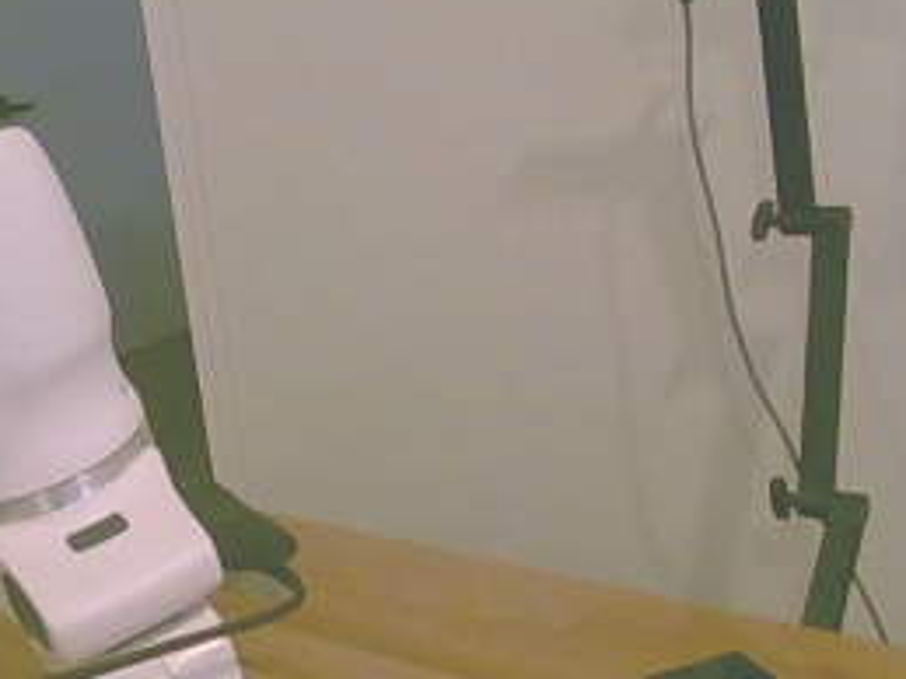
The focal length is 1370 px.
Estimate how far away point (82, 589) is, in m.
0.455
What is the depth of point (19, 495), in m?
0.482
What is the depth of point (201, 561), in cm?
46.4
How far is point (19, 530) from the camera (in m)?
0.483
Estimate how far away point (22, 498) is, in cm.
48.0
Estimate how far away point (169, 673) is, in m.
0.458
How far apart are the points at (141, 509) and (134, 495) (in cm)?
0.8
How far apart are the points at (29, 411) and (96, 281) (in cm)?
5.2
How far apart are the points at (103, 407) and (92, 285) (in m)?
0.044
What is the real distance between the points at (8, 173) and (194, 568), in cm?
14.7
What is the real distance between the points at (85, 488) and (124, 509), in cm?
1.6
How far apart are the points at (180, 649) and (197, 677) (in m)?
0.011
